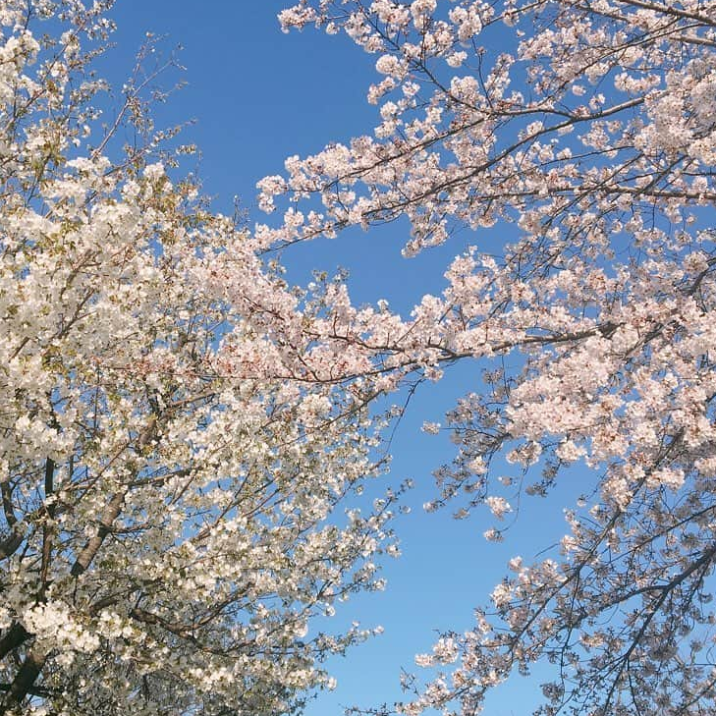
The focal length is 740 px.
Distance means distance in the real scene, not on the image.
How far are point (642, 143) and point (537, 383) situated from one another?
2447 millimetres

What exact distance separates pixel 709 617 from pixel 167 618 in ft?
20.0

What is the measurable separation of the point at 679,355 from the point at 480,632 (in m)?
3.93

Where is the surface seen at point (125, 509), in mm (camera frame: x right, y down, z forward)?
(-2378, 1544, 7441)

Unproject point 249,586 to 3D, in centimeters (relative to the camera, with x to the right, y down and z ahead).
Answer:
(-117, 248, 795)

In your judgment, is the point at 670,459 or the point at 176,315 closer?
the point at 670,459

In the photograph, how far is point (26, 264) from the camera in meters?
4.99

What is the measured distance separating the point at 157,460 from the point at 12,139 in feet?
10.9

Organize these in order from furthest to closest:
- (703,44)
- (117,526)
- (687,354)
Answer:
(117,526), (703,44), (687,354)

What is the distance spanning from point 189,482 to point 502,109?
4572 mm

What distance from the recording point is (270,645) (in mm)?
8276

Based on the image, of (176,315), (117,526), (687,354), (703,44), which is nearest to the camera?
(687,354)

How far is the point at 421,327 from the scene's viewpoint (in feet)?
21.3

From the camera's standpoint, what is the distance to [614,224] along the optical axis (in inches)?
323

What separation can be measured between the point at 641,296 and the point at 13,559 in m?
6.19

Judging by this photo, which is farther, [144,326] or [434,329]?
[144,326]

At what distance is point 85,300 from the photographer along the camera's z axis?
5.59m

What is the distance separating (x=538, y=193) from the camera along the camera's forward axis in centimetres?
672

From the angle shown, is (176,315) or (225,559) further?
(176,315)

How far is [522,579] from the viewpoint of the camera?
767 centimetres

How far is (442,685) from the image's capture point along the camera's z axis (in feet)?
24.7

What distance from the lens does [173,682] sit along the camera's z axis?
30.7ft

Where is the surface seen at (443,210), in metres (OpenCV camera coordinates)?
(0.84, -1.46, 7.29)
